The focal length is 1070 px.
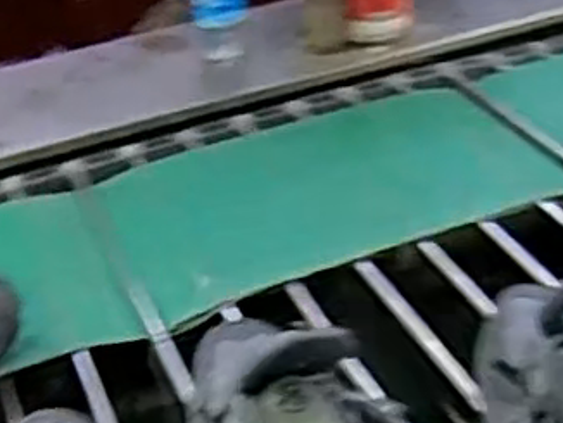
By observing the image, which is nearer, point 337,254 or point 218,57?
point 337,254

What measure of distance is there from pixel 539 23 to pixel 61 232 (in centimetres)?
69.6

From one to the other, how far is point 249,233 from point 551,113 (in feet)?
1.60

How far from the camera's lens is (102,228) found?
1.11m

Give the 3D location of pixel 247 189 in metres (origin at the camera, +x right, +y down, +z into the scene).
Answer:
(-0.037, -0.025, 1.176)

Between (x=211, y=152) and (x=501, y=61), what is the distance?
423 mm

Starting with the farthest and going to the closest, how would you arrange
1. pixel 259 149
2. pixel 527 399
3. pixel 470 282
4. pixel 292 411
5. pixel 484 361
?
pixel 259 149
pixel 470 282
pixel 484 361
pixel 527 399
pixel 292 411

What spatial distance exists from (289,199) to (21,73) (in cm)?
42.3

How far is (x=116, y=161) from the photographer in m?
1.25

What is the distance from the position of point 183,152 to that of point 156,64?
187mm

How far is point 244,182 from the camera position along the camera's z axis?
118.7cm

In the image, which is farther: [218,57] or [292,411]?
[218,57]

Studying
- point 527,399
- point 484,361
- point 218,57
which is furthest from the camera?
point 218,57

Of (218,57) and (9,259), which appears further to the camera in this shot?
(218,57)

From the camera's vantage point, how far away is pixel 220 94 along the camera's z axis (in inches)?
54.28

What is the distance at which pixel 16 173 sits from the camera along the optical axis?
123.3 cm

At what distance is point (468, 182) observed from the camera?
1.12 metres

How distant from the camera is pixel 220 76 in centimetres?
137.6

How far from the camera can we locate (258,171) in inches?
47.35

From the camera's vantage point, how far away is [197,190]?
3.861 feet

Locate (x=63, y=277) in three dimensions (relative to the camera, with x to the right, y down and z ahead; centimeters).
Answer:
(-21.0, 6.3, 103.1)

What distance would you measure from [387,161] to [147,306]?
33.7 cm

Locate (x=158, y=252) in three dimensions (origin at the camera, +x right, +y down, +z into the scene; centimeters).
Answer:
(-12.4, 4.2, 107.7)
